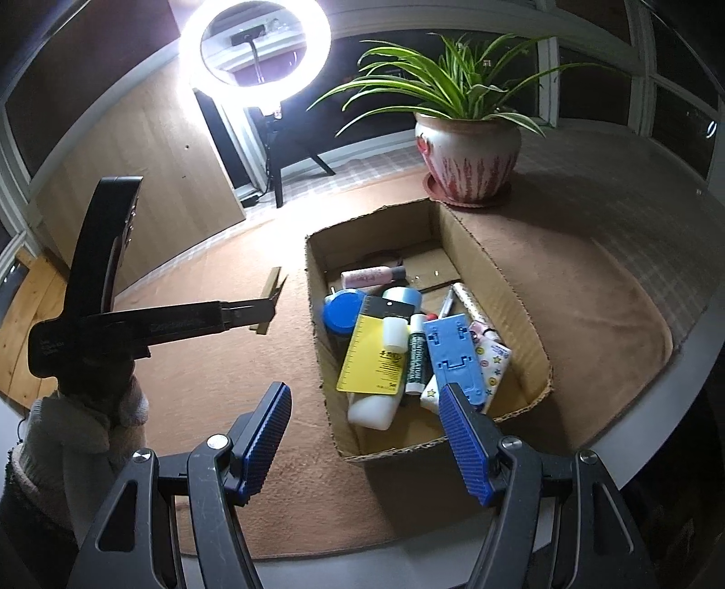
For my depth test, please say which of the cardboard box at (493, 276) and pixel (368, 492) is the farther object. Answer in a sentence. Between the cardboard box at (493, 276) and pixel (368, 492), the greater distance from the camera belongs to the cardboard box at (493, 276).
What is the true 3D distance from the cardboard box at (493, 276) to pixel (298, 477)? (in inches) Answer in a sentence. Pixel (298, 477) lies at a distance from the cardboard box at (493, 276) of about 10.5 inches.
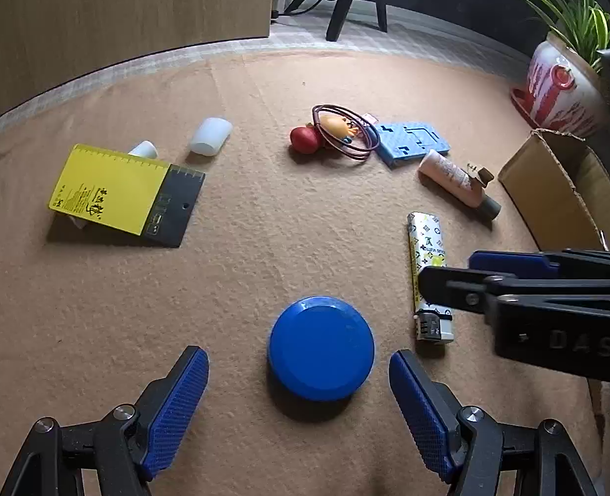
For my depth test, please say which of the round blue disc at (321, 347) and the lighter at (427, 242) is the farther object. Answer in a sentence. Between the round blue disc at (321, 347) and the lighter at (427, 242), the greater distance from the camera belongs to the lighter.
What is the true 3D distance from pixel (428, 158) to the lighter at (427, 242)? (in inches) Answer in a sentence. The lighter at (427, 242) lies at a distance from pixel (428, 158) of about 2.8 inches.
